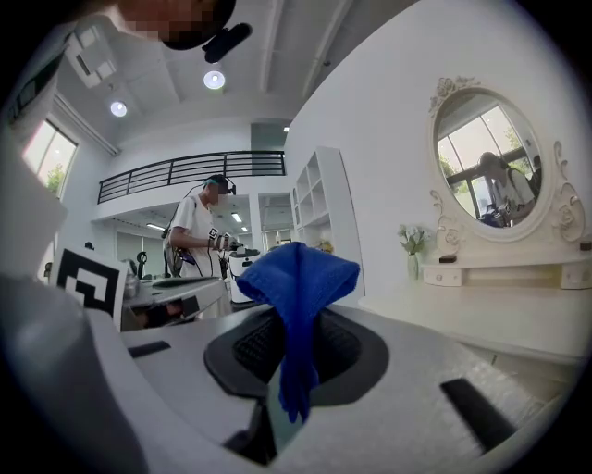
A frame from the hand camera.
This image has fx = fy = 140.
Of the spot at pixel (253,234) and the spot at pixel (278,131), which has the smaller depth?
Answer: spot at pixel (253,234)
cloth visible?
Answer: Yes.
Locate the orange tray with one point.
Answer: Orange tray not found.
